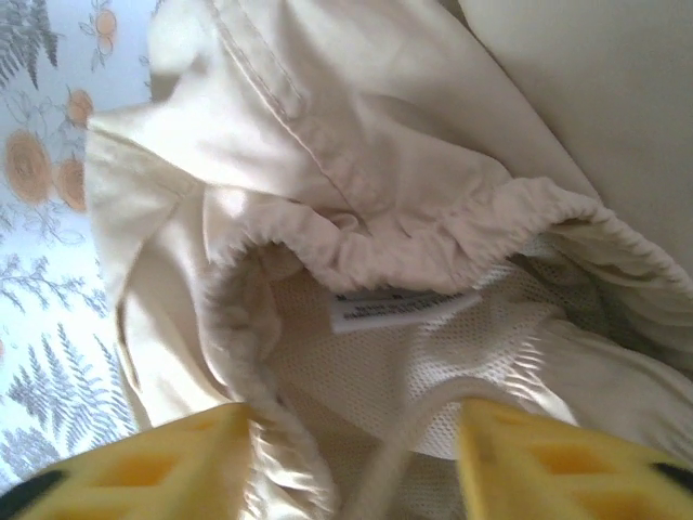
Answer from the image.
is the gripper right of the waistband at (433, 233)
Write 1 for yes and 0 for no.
0
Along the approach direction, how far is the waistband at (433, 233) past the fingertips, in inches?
1.3 in
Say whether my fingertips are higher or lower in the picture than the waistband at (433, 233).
lower
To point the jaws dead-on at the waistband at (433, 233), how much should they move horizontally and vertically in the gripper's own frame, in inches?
right: 0.8 in and up: 1.2 in
